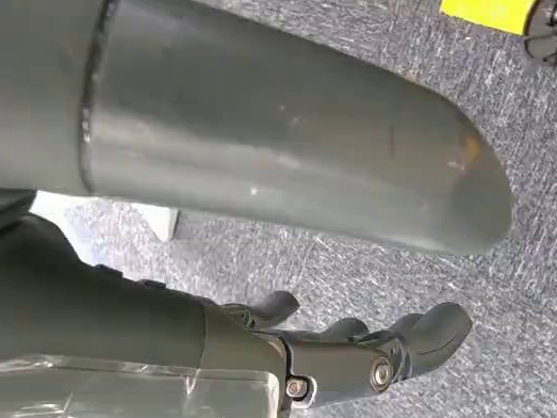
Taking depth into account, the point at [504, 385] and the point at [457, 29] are 536mm apart.
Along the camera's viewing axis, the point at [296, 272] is 1002mm out.
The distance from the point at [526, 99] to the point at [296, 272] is 587mm.
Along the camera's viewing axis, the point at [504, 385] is 640mm out.
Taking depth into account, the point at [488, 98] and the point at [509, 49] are 71mm apart.
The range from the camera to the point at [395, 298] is 792mm.
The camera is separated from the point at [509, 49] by 595mm.
